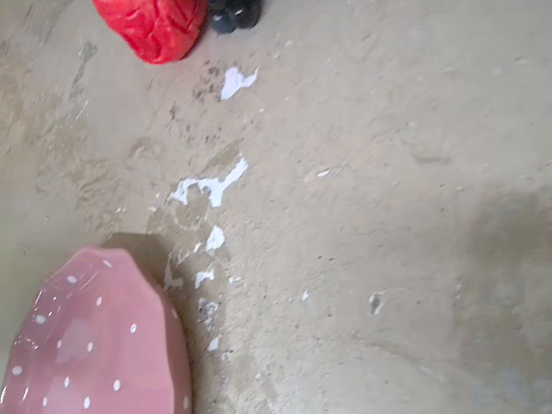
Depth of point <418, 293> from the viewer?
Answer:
180 mm
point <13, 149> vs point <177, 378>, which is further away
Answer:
Point <13, 149>
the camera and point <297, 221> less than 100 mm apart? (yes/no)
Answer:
No
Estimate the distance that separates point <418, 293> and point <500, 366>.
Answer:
40 mm
